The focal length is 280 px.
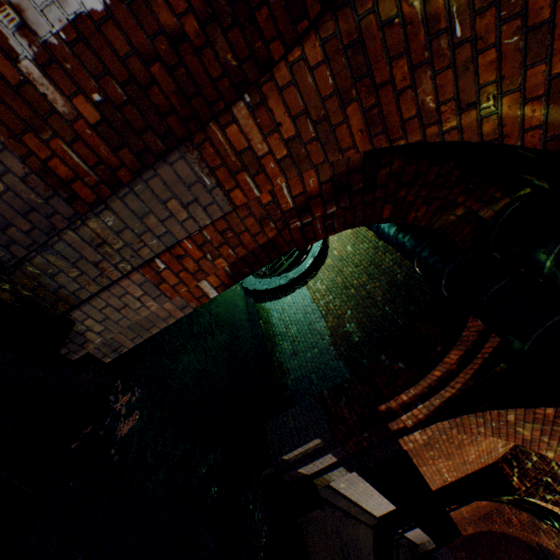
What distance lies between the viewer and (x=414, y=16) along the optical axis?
4.32ft

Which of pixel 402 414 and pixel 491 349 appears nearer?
pixel 491 349

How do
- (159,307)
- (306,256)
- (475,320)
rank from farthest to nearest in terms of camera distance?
1. (306,256)
2. (475,320)
3. (159,307)

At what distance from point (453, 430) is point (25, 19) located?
6266mm

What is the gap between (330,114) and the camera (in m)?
1.61

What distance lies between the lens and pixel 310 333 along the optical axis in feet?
22.4

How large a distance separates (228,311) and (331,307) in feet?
9.18

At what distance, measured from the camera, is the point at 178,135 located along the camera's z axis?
1.75 m

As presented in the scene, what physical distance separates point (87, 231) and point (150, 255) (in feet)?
1.26

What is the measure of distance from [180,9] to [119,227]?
1.22 metres

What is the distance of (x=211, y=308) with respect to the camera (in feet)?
23.0

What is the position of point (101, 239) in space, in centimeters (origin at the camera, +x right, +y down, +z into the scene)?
(-114, -26, 180)

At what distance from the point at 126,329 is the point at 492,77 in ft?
10.0

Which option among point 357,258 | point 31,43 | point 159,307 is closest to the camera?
point 31,43

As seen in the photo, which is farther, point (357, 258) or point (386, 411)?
point (357, 258)

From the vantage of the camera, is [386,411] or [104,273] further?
[386,411]

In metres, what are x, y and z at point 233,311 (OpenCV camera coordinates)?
(-1.32, 0.90, 7.90)

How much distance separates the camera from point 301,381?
6.05 m

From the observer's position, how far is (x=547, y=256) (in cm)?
212

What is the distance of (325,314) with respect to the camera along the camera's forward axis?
7.00 metres

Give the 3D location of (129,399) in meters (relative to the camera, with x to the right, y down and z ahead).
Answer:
(-1.75, 1.38, 3.24)

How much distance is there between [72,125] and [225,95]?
89 cm

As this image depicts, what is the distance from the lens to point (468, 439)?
579 centimetres
